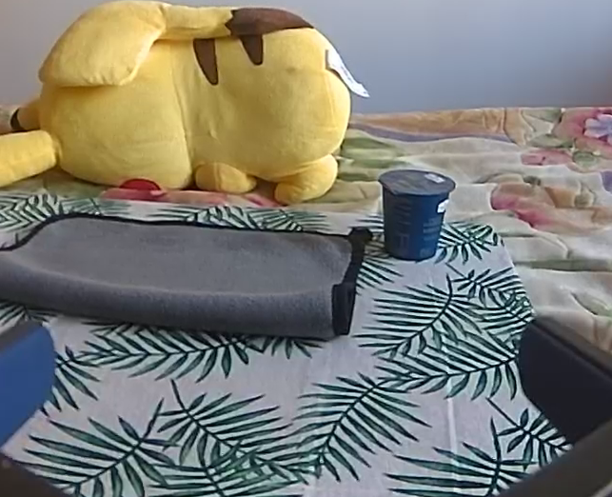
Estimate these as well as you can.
Which is farther out, the spot at (x=584, y=94) or the spot at (x=534, y=208)?
spot at (x=584, y=94)
How far is the spot at (x=474, y=378) from where the picture was taken (mm)? Roughly is fine. Leave out the unit.
446
in the picture how much farther away the spot at (x=188, y=121) is than the spot at (x=246, y=285)
I need it in mm. Roughly is fine. Leave out the unit.
267
Which of the spot at (x=336, y=197) and the spot at (x=445, y=251) is at the front, depth-wise?
spot at (x=445, y=251)
